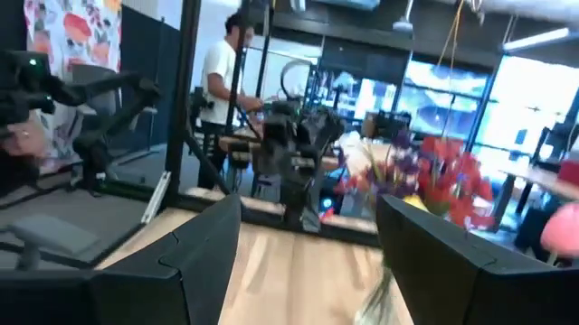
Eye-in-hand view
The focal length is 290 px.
Is it point (511,147) or point (27,19) that's closer to the camera? -> point (27,19)
Depth to point (519,127), please. Report lengths in m. Digits only. -> 4.21
How far does point (543,211) lie from the point of view of this shot (m)? Digits only. -> 2.86
Which is at less depth: point (185,131) or point (413,23)? -> point (185,131)
